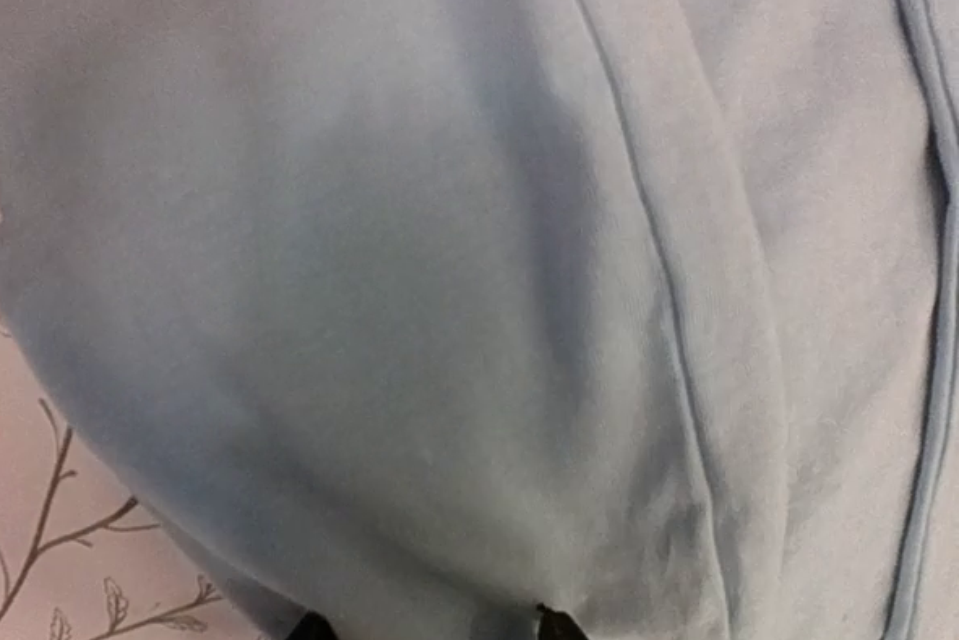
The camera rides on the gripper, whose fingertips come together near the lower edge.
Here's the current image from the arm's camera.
Aligning with the cloth @ (469, 299). Lateral correction? Vertical correction (cm)? A rough figure will do. 0 cm to the right and 6 cm up.
